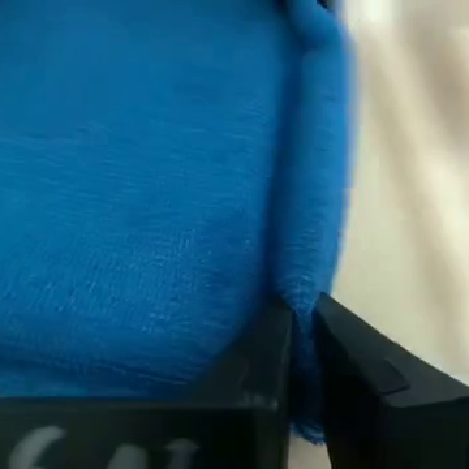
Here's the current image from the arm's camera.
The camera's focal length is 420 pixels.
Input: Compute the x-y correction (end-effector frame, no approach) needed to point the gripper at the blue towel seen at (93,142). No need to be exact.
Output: Left: 6 cm and up: 4 cm
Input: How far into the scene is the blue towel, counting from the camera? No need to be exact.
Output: 12 cm
